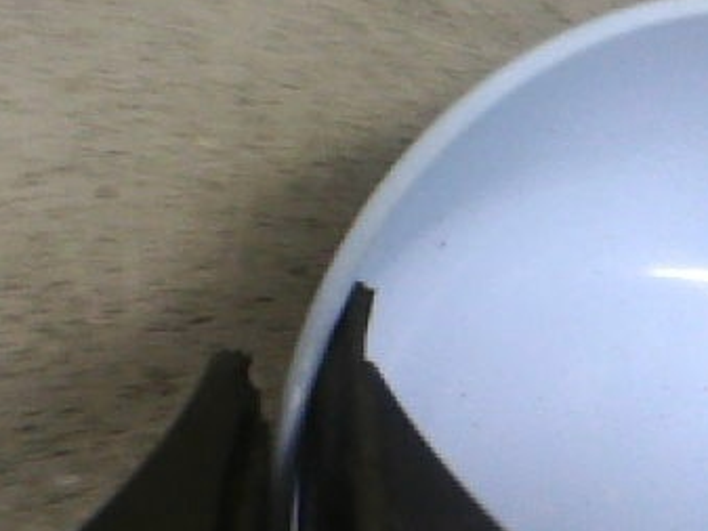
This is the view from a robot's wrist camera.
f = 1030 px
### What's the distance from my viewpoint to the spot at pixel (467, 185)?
Approx. 15.5 centimetres

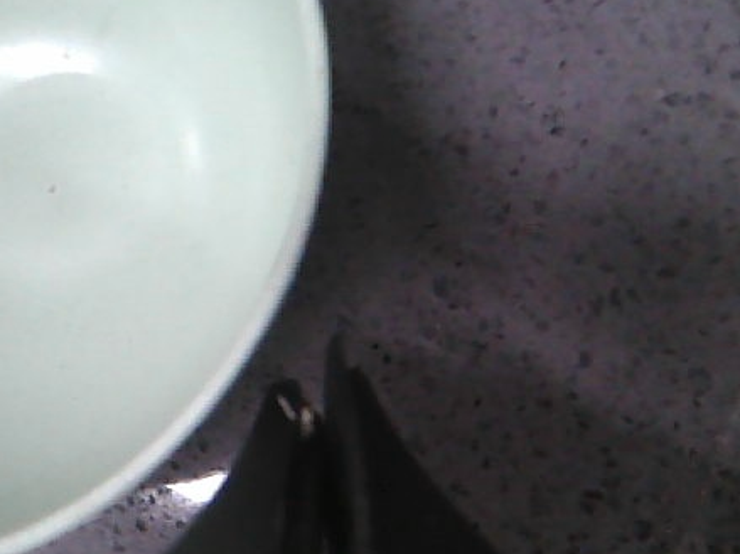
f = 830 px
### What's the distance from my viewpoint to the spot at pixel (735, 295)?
Approx. 16.1 centimetres

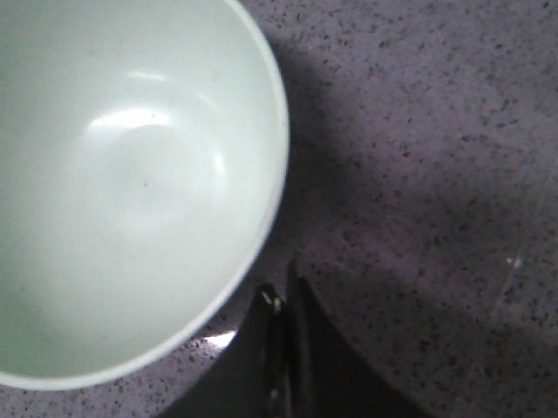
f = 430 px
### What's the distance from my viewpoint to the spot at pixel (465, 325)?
Approx. 15.0 centimetres

